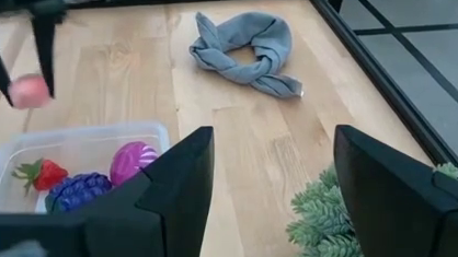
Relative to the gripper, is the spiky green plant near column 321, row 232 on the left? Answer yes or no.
No
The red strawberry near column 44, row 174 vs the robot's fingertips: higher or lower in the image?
Lower
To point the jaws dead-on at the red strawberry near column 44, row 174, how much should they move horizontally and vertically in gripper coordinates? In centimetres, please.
Left by 21.2 centimetres and down by 16.3 centimetres
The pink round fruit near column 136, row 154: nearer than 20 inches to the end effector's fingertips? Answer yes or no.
Yes
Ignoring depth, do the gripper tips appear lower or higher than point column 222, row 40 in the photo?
Lower
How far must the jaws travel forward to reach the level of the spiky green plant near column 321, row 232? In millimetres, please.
~98 millimetres
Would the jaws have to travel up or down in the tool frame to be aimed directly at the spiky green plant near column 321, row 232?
Down
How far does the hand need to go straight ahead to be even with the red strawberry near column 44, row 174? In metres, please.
~0.209 metres
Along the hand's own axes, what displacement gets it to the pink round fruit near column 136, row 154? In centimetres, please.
Left by 11.7 centimetres, down by 14.3 centimetres and forward by 21.5 centimetres
